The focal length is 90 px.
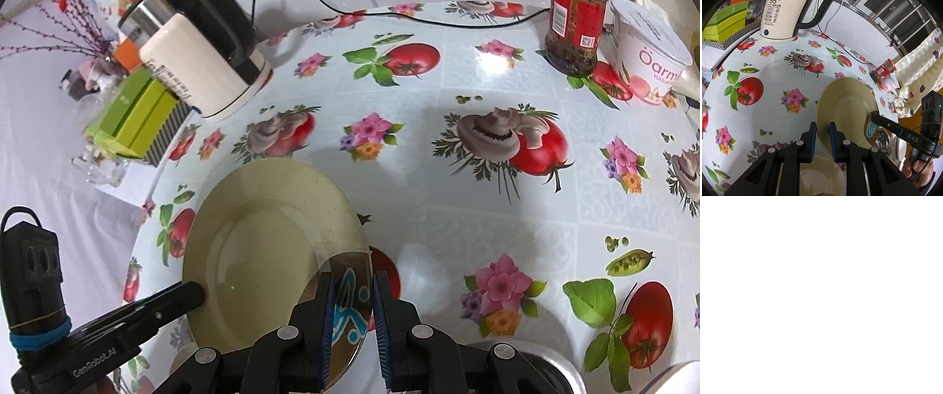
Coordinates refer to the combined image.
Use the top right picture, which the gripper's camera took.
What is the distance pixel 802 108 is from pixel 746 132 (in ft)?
0.418

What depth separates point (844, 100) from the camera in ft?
0.525

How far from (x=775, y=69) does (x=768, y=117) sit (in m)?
0.118

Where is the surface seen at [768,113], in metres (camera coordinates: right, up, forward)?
(-0.102, -0.024, 0.154)

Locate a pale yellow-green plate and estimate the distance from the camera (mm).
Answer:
[846, 105], 160 mm

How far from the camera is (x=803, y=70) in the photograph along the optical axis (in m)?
0.232

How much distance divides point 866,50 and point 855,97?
536mm

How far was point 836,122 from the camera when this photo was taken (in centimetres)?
14.4

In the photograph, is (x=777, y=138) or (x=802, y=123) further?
(x=802, y=123)

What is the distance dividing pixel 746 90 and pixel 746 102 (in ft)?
0.088

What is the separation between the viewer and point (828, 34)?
46.5 cm

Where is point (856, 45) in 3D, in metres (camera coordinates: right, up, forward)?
(0.226, 0.369, 0.495)

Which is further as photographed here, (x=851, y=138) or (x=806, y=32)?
(x=806, y=32)

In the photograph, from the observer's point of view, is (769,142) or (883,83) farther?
(883,83)

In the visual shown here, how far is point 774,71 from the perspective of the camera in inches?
7.60

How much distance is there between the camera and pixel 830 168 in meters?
0.149

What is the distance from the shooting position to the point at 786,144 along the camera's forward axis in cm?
14.8

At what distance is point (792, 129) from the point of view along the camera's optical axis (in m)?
0.164
